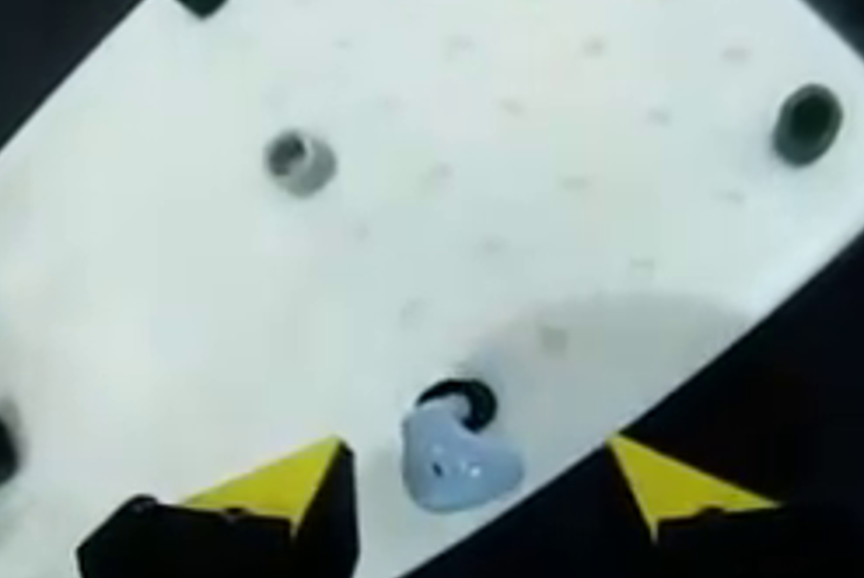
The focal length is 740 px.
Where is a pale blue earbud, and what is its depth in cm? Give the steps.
Location: (463, 471)
Edges: (401, 464), (498, 434)
Apparent span = √((498 − 401)² + (464 − 434)²) = 102 px
Real span ≈ 1.5 cm
Depth = focal length × real span ÷ apparent span = 740 × 1.5 ÷ 102 = 10.9 cm
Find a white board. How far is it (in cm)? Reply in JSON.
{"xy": [484, 68], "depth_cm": 14.9}
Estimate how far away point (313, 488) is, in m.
0.103
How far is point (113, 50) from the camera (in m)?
0.183
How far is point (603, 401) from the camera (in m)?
0.127
